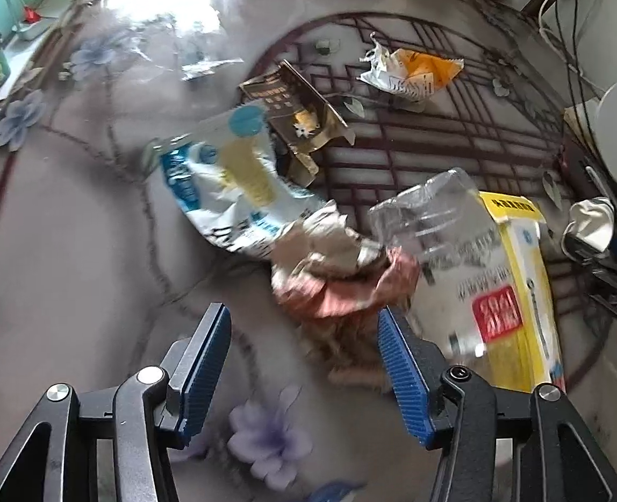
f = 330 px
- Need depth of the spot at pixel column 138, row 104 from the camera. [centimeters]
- That's 20.5 centimeters.
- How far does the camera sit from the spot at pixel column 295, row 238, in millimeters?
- I'd say 158 millimeters.
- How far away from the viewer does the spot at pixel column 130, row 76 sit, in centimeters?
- The camera is 21.2 centimeters from the spot at pixel column 130, row 76.
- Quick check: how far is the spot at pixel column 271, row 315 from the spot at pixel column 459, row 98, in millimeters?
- approx 265 millimeters
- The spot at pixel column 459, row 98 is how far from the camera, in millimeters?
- Roughly 272 millimeters.
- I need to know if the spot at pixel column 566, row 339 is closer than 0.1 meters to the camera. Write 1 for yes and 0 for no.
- 0
